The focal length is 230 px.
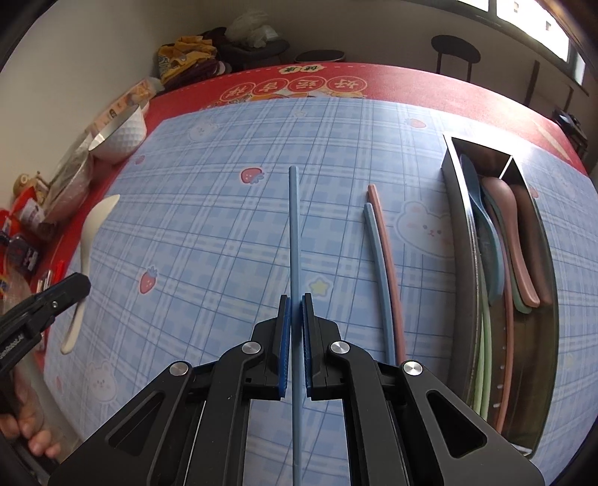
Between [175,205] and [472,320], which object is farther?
[175,205]

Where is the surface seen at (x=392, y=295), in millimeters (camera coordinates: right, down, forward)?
(68, 33, 149)

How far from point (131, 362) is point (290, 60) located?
1.280 m

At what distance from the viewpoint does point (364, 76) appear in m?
0.330

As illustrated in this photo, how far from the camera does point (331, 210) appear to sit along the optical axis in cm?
19.8

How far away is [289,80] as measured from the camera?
0.360m

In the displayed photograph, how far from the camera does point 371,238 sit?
0.575ft

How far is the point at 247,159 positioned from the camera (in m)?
0.256

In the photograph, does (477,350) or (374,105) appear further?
(374,105)

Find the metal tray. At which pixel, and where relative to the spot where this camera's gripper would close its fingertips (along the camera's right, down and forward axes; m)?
(458, 239), offset (0.128, -0.043, 0.021)

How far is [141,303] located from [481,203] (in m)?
0.350

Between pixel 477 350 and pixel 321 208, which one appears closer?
pixel 477 350

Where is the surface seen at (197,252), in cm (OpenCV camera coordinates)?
(-9.2, 0.4, 20.4)

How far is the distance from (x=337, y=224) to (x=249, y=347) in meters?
0.138

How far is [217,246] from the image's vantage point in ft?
0.667

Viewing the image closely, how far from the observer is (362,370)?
63 mm

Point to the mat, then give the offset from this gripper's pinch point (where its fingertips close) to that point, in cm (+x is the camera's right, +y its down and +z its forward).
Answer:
(209,232), offset (-8.3, -5.2, 8.3)

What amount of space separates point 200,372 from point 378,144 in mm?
262

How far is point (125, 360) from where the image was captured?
16.4cm
